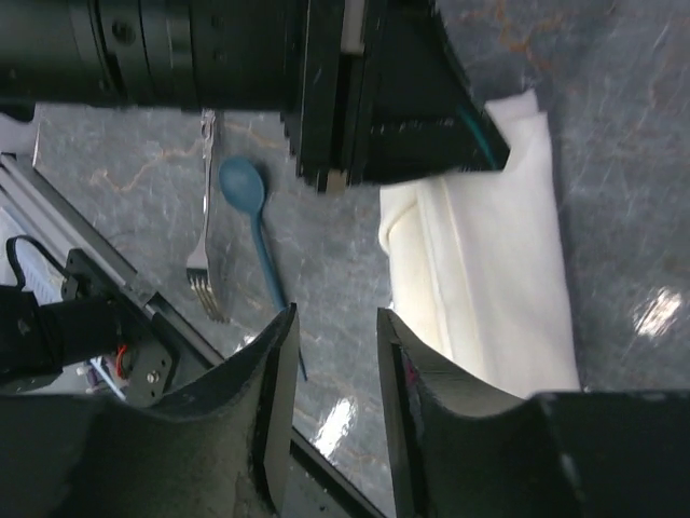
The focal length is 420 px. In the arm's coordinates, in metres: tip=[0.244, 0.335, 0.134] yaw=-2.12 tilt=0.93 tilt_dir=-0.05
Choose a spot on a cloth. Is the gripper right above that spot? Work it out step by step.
Cloth: at (470, 242)
Spot straight below the gripper: (449, 280)
Gap right in the picture: about 0.024 m
Gap up in the picture: about 0.025 m
Picture right, in the arm's axes = (cos(yaw), sin(yaw)) = (cos(-2.12), sin(-2.12)) = (-0.522, -0.853)
Picture up, in the arm's axes = (-sin(yaw), cos(yaw)) = (0.853, -0.522)
Move = gap right * picture right + gap up * picture up = 0.024 * (-0.522, -0.853) + 0.025 * (0.853, -0.522) = (0.009, -0.034) m
Target = tip + move = (0.244, 0.335) + (0.009, -0.034) = (0.253, 0.301) m
Distance to move = sqrt(0.009^2 + (-0.034)^2) = 0.035 m
Lined up (within 0.02 m)? 0.035 >= 0.02, so no
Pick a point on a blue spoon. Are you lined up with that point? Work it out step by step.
Blue spoon: at (243, 188)
Spot straight below the gripper: (449, 280)
Gap right in the picture: about -0.155 m
Gap up in the picture: about 0.061 m
Picture right, in the arm's axes = (cos(yaw), sin(yaw)) = (cos(-2.12), sin(-2.12)) = (-0.522, -0.853)
Picture up, in the arm's axes = (-sin(yaw), cos(yaw)) = (0.853, -0.522)
Move = gap right * picture right + gap up * picture up = -0.155 * (-0.522, -0.853) + 0.061 * (0.853, -0.522) = (0.133, 0.100) m
Target = tip + move = (0.244, 0.335) + (0.133, 0.100) = (0.377, 0.435) m
Distance to move = sqrt(0.133^2 + 0.100^2) = 0.166 m
Lined up (within 0.02 m)? 0.166 >= 0.02, so no
